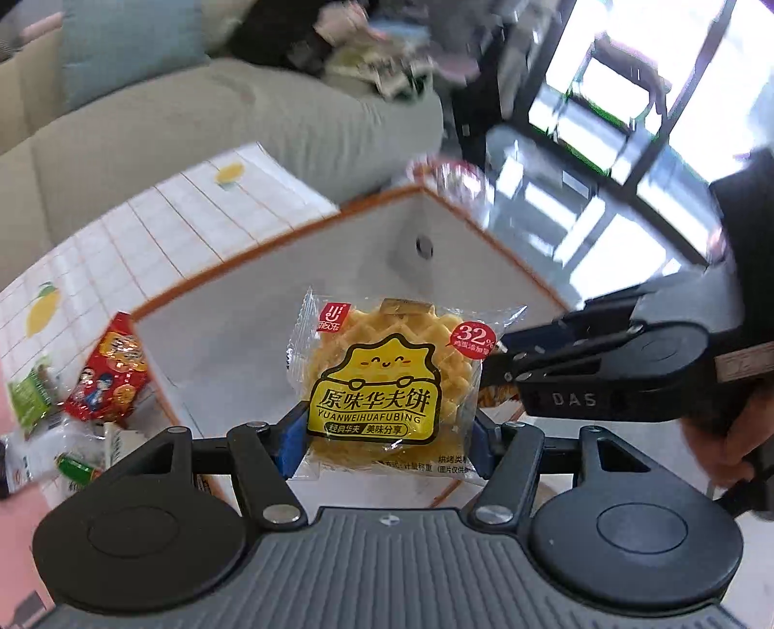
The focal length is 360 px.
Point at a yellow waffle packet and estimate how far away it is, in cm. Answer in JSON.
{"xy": [387, 382], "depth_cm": 12.4}
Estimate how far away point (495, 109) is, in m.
1.031
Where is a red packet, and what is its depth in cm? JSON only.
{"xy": [109, 378], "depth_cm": 24.3}
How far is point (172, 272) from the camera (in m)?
0.348
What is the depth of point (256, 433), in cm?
9.5
